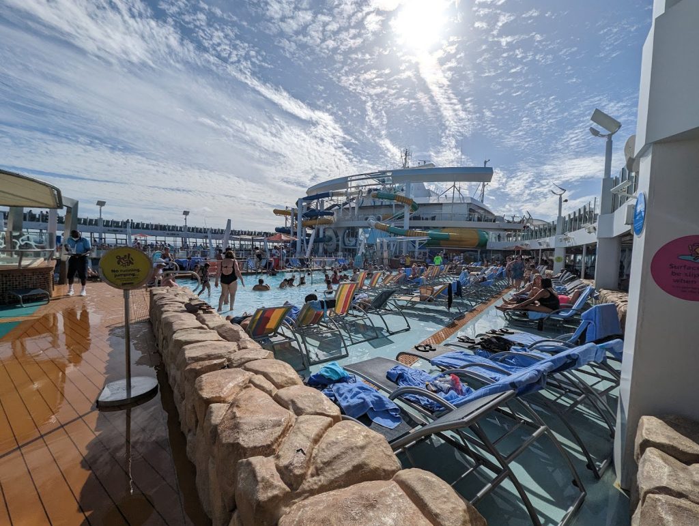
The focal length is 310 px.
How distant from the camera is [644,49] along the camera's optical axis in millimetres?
1781

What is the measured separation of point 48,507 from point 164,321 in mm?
1908

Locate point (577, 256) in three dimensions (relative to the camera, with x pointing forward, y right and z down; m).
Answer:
(24.39, 18.17, -0.54)

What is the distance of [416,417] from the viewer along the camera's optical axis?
7.16 feet

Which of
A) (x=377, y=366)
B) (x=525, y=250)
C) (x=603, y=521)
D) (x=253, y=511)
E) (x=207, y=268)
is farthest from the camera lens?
(x=525, y=250)

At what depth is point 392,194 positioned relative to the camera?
3111 centimetres

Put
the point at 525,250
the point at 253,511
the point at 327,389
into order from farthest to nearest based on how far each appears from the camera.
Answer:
the point at 525,250 > the point at 327,389 > the point at 253,511

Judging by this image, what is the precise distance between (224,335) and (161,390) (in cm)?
75

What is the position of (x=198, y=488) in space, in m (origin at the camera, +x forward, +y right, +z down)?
(1.67, -0.82, 1.23)

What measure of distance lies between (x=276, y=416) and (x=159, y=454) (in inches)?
44.8

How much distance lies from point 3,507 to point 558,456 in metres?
3.28

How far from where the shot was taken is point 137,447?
2016 mm

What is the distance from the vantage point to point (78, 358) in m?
3.41

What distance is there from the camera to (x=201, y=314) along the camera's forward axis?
11.8 feet

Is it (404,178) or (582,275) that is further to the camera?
(404,178)

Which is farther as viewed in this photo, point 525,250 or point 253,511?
point 525,250

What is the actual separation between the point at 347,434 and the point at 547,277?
6525 mm

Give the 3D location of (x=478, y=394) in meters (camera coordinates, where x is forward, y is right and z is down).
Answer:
(1.87, 0.79, 0.80)

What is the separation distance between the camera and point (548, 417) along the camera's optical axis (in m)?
2.68

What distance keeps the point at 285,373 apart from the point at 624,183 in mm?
6244

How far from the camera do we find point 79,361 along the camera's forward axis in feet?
10.9

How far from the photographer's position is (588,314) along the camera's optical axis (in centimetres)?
381

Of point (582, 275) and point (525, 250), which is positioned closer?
point (582, 275)
